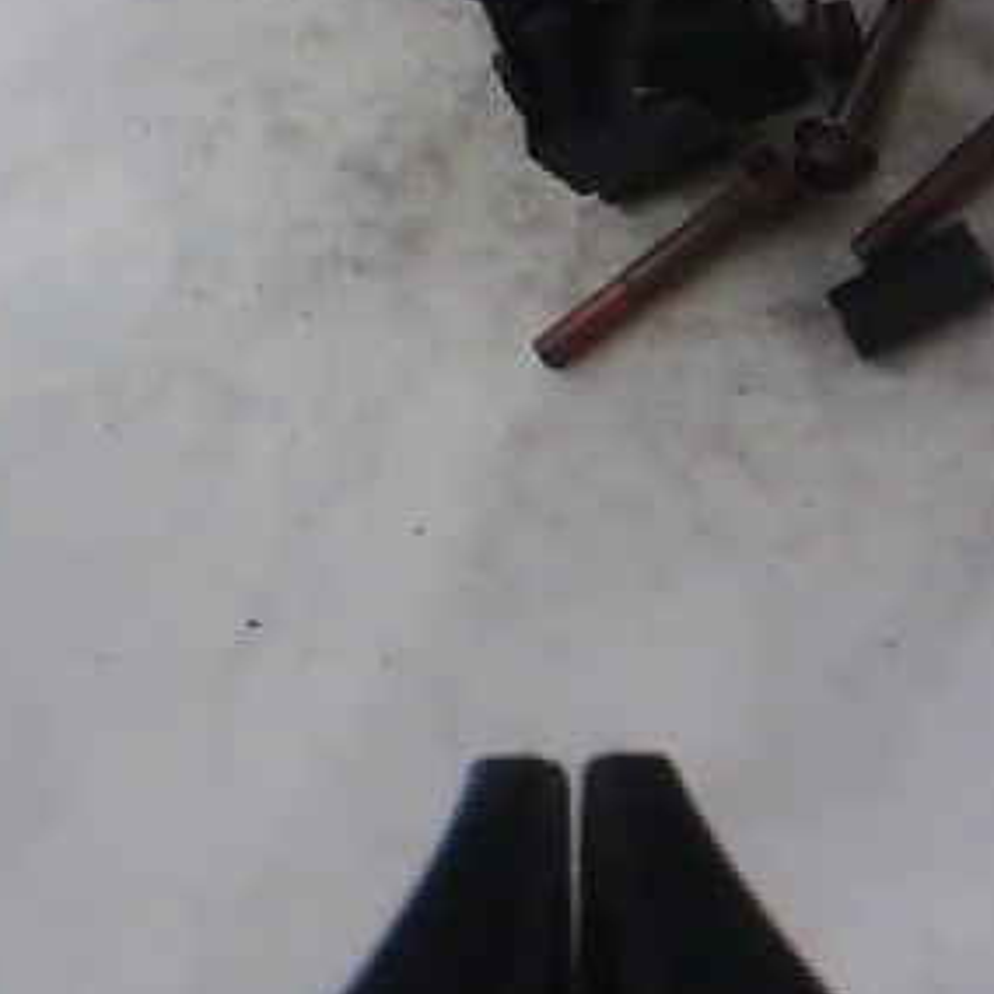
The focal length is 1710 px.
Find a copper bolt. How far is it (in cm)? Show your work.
Location: (761, 190)
Opposite edges: (552, 367), (786, 166)
Apparent span = √((786 - 552)² + (367 - 166)²) = 308 px
True span ≈ 7.4 cm
Distance = focal length × true span / apparent span = 1710 × 7.4 / 308 = 41.1 cm
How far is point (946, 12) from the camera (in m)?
0.42
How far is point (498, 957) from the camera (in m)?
0.09
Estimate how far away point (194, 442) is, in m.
0.45
